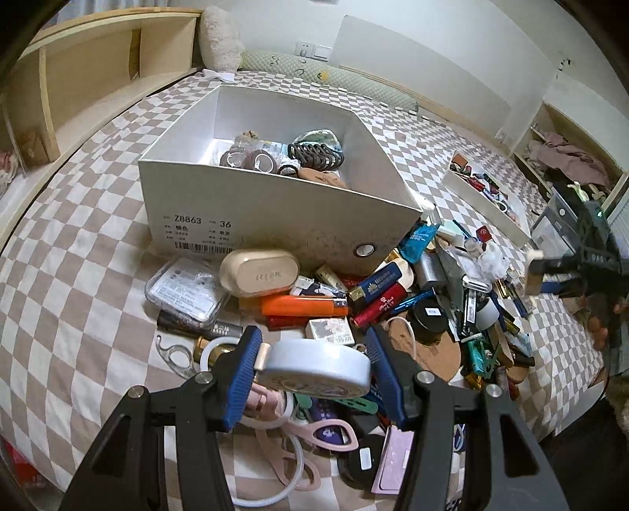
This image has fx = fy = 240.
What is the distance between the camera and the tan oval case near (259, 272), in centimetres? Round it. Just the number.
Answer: 20
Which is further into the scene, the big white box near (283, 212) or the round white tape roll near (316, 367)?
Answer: big white box
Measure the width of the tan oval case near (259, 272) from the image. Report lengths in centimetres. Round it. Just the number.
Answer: 4
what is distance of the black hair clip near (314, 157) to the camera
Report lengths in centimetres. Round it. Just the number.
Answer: 36
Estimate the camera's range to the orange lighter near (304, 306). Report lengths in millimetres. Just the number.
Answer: 221
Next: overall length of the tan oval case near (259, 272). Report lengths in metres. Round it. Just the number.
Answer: 0.07
